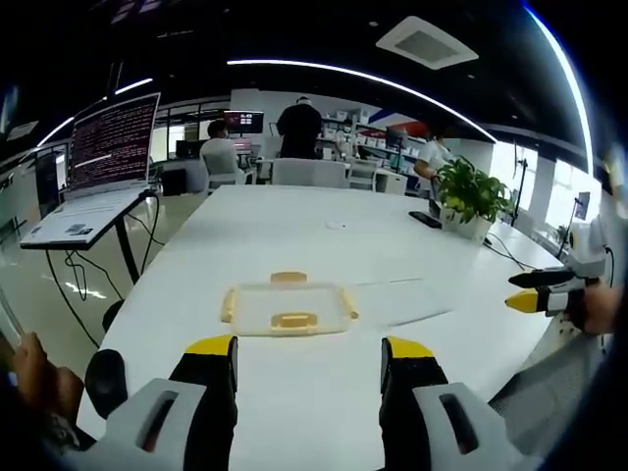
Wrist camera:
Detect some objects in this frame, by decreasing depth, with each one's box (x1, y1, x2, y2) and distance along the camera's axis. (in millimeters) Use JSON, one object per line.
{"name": "white office chair", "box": [260, 136, 283, 160], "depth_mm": 3200}
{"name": "white office chair", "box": [348, 159, 378, 191], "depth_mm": 3148}
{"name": "wall-mounted monitor", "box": [225, 111, 264, 133], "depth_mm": 2701}
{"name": "white office chair", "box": [205, 159, 256, 193], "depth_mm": 2117}
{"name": "white office chair", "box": [272, 158, 347, 188], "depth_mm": 1153}
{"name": "black smartphone", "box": [408, 211, 442, 229], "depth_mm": 824}
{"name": "green potted plant", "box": [439, 159, 511, 243], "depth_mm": 628}
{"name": "clear plastic container lid", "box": [222, 281, 357, 337], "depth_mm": 307}

